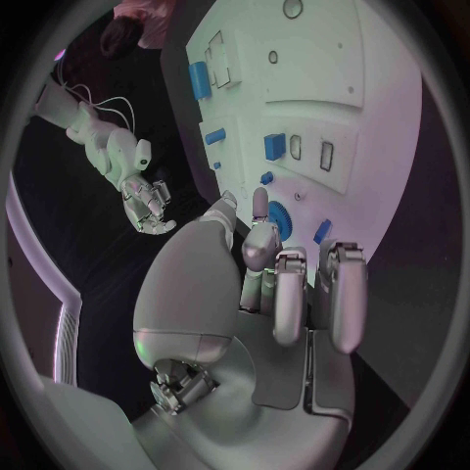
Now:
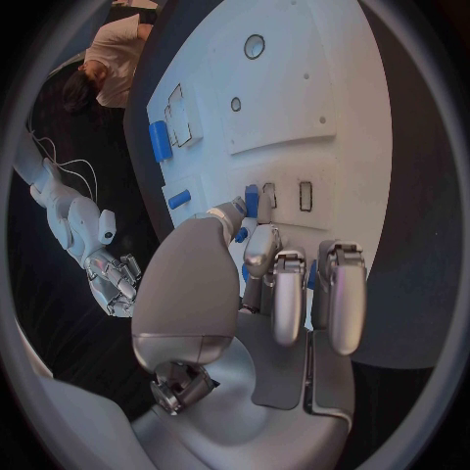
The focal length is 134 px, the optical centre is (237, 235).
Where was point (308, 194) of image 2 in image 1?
[329, 155]
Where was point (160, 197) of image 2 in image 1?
[196, 132]
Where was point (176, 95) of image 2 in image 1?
[217, 40]
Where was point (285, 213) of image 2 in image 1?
[307, 167]
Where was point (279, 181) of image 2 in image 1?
[305, 136]
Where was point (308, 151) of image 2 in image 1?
[335, 115]
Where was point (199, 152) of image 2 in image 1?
[236, 95]
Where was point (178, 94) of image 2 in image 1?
[219, 40]
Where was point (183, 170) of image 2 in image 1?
[221, 110]
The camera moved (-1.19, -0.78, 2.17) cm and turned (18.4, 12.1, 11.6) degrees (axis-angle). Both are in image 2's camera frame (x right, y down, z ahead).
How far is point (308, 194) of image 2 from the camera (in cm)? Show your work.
In image 1: (329, 155)
Lens distortion: too large to triangulate
Estimated depth ~ 10.7 cm
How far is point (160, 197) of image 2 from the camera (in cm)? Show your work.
In image 1: (196, 132)
Lens distortion: too large to triangulate
Estimated depth ~ 31.9 cm
